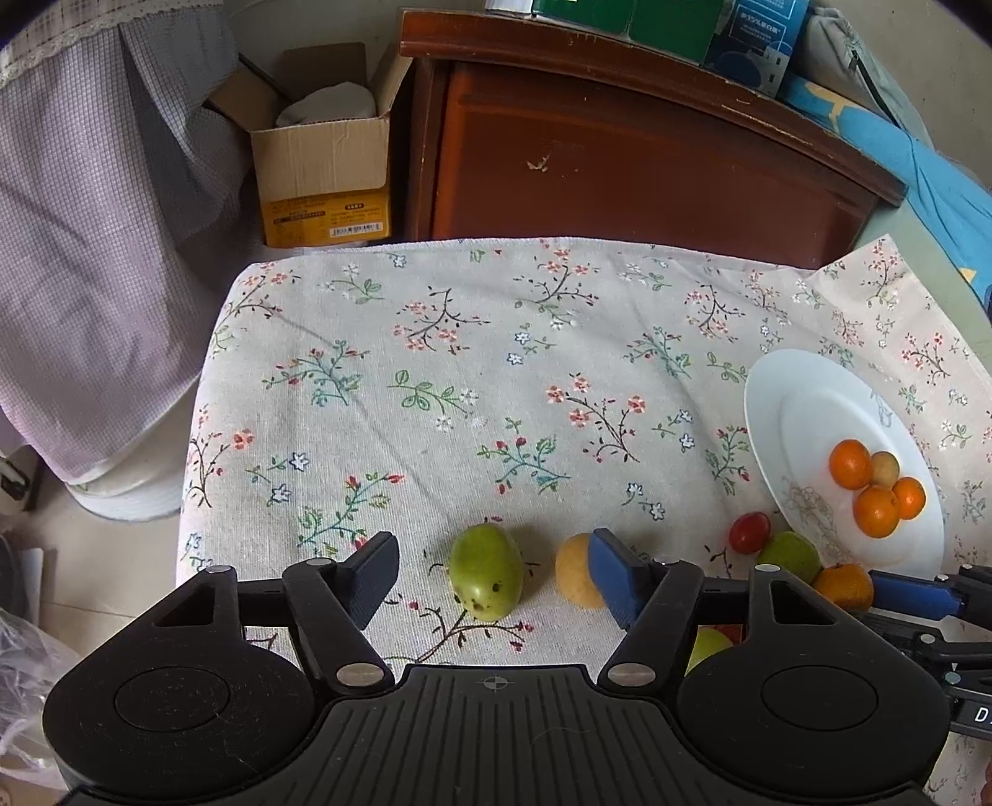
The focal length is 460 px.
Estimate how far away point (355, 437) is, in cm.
21.1
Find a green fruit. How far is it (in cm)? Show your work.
Location: (483, 561)
Edge pixels: (455, 541), (517, 603)
Size in the image = √((517 - 455)² + (603 - 541)²) = 88 px
Actual size ≈ 3.3 cm
Depth = focal length × actual size / size in the image = 460 × 3.3 / 88 = 17.2 cm
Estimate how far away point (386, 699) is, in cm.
5.2
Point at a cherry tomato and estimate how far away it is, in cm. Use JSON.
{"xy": [749, 535], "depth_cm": 19.6}
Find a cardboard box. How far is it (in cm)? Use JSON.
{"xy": [322, 175], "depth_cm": 35.0}
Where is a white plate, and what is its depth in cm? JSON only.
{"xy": [804, 404], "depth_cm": 27.7}
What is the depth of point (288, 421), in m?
0.207
